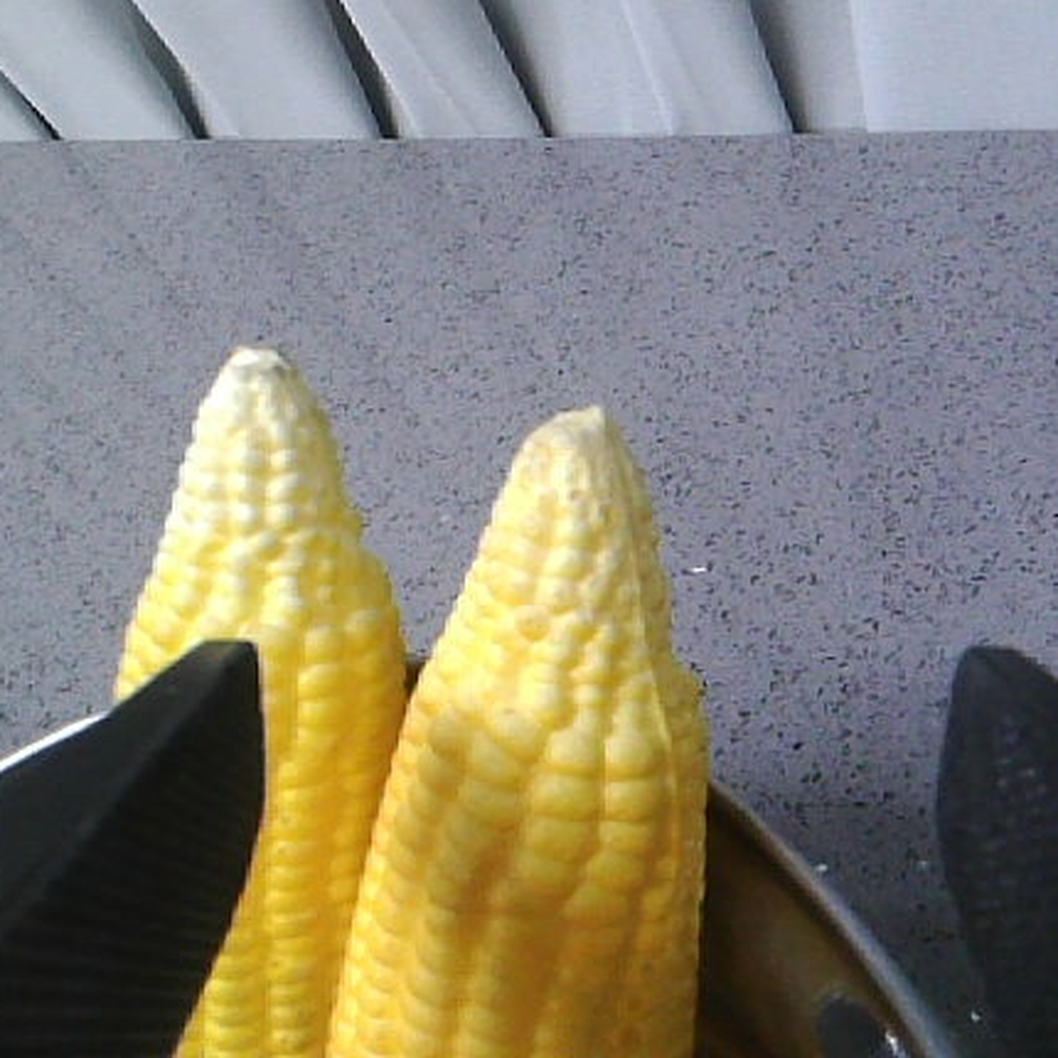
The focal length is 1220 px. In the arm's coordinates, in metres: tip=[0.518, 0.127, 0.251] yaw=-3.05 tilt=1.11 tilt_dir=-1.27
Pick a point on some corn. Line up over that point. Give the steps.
Corn: pixel (527, 911)
Going straight down, the gripper lands at: (705, 857)
Gap right in the image ≈ -0.019 m
Gap up in the image ≈ -0.007 m
Image right, in the arm's axes = (cos(yaw), sin(yaw)) = (cos(-3.05), sin(-3.05)) = (-0.996, -0.091)
Image up, in the arm's axes = (-sin(yaw), cos(yaw)) = (0.091, -0.996)
Move = gap right × image right + gap up × image up = -0.019 × (-0.996, -0.091) + (-0.007) × (0.091, -0.996) = (0.018, 0.009) m
New position = tip + move = (0.518, 0.127) + (0.018, 0.009) = (0.536, 0.136) m
Length of the move = √(0.018² + 0.009²) = 0.02012 m
Lined up before the move (within 0.02 m)? 0.02012 ≥ 0.02, so no
